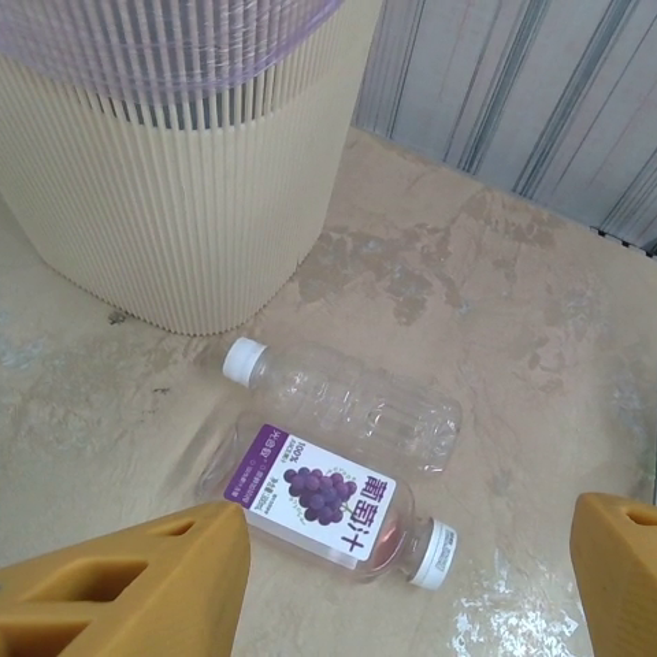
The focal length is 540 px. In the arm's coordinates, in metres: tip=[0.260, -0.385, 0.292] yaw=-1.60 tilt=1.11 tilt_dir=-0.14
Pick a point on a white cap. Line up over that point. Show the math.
White cap: pixel (244, 362)
Going straight down, the gripper lands at: (301, 656)
Error right in the image ~ -0.061 m
Error up in the image ~ 0.164 m
Image right, in the arm's axes = (cos(yaw), sin(yaw)) = (cos(-1.60), sin(-1.60)) = (-0.029, -1.000)
Image up, in the arm's axes = (-sin(yaw), cos(yaw)) = (1.000, -0.029)
Move = error right * image right + error up * image up = -0.061 * (-0.029, -1.000) + 0.164 * (1.000, -0.029) = (0.166, 0.056) m
New position = tip + move = (0.260, -0.385) + (0.166, 0.056) = (0.426, -0.329) m
Distance to move = sqrt(0.166**2 + 0.056**2) = 0.175 m
Lined up already (within 0.02 m)? 0.175 >= 0.02, so no
